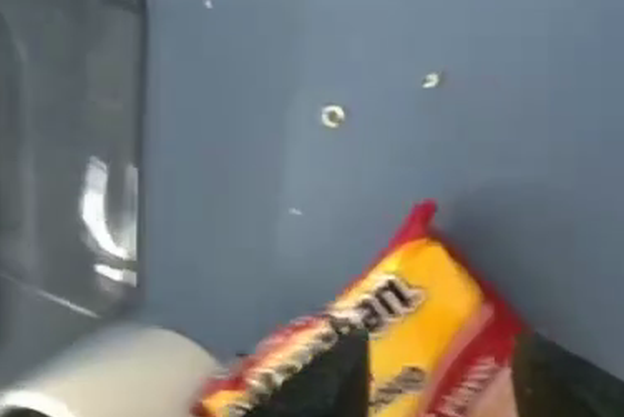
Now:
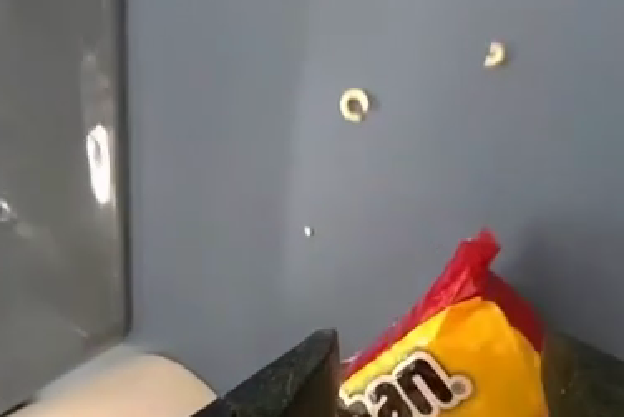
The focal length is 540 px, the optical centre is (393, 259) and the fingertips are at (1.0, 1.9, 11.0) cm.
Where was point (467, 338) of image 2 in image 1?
[421, 263]
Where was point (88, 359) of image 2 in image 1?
[101, 333]
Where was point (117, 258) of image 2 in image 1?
[132, 246]
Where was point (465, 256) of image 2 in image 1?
[417, 214]
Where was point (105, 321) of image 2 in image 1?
[113, 302]
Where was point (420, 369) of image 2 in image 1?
[390, 286]
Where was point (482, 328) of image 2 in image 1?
[430, 257]
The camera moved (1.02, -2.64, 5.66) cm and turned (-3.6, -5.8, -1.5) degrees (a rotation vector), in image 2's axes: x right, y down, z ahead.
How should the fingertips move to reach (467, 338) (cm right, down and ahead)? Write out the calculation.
Match in image 1: (421, 263)
Lens distortion: small
Corrected for the turn = (421, 263) rotated by (3.6, 5.8, 1.5) degrees = (477, 230)
Shift in y = 230 − 338 = -108 px
Pixels from centre = 230 − 259 = -29 px
Depth = (focal length × move down − pixels from centre × move ahead) ÷ shift = (540 × (-2.64) − (-29) × 5.66) ÷ (-108) = (-1425.6 − (-164.14)) ÷ (-108) = -1261.46 ÷ (-108) = 11.7 cm
Right of the camera = (x − centre x) × depth ÷ focal length = (467 − 393) × 11.7 ÷ 540 = 1.6 cm
Down from the camera = (y − centre y) × depth ÷ focal length = (338 − 259) × 11.7 ÷ 540 = 1.7 cm
From the fingertips = (right, down, depth) − fingertips = (1.6, 1.7, 11.7) − (1.0, 1.9, 11.0) = (0.6, -0.2, 0.7) cm
Between the fingers? maybe
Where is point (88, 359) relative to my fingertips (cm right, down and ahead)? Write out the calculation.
Match in image 1: (101, 333)
Lens distortion: small
Corrected for the turn = (101, 333) rotated by (3.6, 5.8, 1.5) degrees = (168, 289)
Shift in x = 168 − 88 = 80 px
Pixels from centre = 168 − 393 = -225 px
Depth = (focal length × move right − pixels from centre × move ahead) ÷ shift = (540 × 1.02 − (-225) × 5.66) ÷ 80 = (550.8 − (-1273.5)) ÷ 80 = 1824.3 ÷ 80 = 22.8 cm
Right of the camera = (x − centre x) × depth ÷ focal length = (88 − 393) × 22.8 ÷ 540 = -12.9 cm
Down from the camera = (y − centre y) × depth ÷ focal length = (359 − 259) × 22.8 ÷ 540 = 4.2 cm
From the fingertips = (right, down, depth) − fingertips = (-12.9, 4.2, 22.8) − (1.0, 1.9, 11.0) = (-13.9, 2.3, 11.8) cm
Between the fingers? no
